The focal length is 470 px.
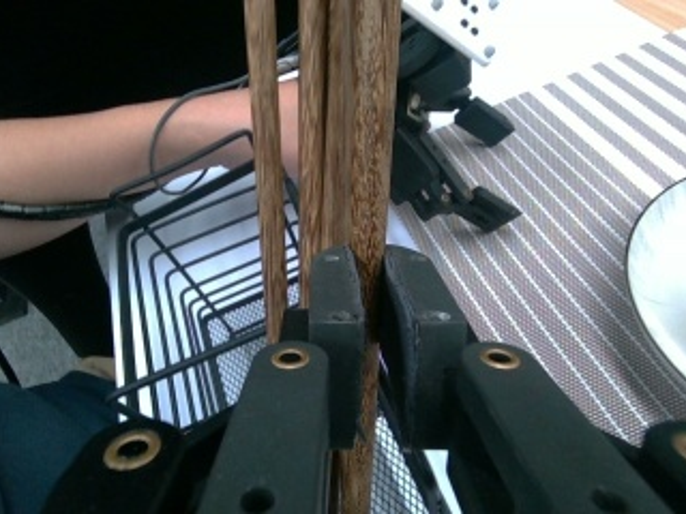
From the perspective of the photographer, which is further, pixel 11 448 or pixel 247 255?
pixel 247 255

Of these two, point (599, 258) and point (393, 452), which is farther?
point (599, 258)

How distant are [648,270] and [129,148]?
1.048 feet

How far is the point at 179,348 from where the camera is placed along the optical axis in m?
0.30

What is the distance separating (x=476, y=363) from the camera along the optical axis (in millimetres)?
70

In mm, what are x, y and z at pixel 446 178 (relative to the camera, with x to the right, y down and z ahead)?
(62, -47, 281)

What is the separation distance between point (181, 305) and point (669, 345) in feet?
0.95

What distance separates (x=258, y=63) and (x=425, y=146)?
0.665 ft

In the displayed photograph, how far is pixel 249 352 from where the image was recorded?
29.5 centimetres

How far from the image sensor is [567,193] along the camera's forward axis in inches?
12.80

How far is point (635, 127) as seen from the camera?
34.8 cm

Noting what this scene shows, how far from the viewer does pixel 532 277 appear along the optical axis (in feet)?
0.96

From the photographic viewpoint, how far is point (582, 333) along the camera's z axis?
268 mm

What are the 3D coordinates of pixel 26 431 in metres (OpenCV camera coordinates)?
(-0.192, 0.106, 0.274)

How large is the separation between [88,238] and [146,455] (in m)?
0.45

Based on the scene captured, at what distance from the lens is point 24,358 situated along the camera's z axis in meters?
1.12

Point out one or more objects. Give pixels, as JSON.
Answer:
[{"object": "wooden chopsticks", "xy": [337, 129]}]

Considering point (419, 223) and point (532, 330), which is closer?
point (532, 330)
